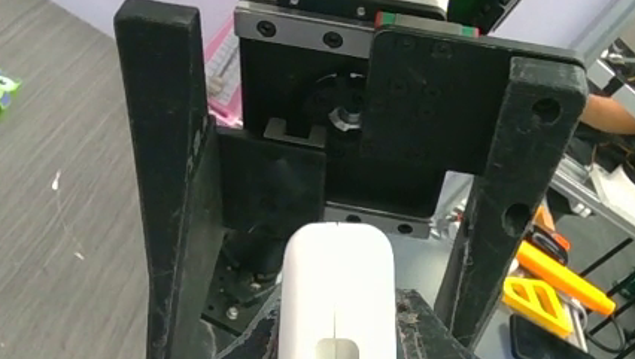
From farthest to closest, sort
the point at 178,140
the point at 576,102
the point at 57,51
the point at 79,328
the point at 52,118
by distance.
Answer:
the point at 57,51
the point at 52,118
the point at 79,328
the point at 178,140
the point at 576,102

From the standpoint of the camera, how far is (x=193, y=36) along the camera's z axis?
0.18m

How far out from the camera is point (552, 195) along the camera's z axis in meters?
1.43

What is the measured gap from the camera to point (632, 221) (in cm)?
142.6

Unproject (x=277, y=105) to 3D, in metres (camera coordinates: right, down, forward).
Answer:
(-0.013, -0.025, 0.217)

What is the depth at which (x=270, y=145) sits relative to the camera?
21.6 centimetres

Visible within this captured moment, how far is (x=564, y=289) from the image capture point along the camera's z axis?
983 millimetres

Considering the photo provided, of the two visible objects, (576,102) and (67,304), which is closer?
(576,102)

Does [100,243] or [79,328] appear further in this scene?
[100,243]

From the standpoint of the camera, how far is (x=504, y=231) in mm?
183

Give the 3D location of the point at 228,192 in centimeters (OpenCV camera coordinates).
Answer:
(-3.1, 0.5, 23.2)

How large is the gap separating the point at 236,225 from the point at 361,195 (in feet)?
0.16

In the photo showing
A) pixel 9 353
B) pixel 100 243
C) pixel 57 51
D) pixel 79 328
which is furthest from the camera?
pixel 57 51

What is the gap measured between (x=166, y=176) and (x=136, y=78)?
0.03m

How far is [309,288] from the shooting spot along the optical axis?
0.302ft

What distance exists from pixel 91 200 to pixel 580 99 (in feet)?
1.79

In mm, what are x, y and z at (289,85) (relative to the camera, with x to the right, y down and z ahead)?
(-9, -30, 212)

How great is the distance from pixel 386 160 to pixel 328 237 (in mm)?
113

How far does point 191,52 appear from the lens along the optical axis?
7.02 inches

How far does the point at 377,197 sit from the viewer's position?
0.24 meters

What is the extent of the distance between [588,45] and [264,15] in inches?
28.66

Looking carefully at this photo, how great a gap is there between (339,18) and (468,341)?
0.337 feet

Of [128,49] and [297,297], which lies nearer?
[297,297]
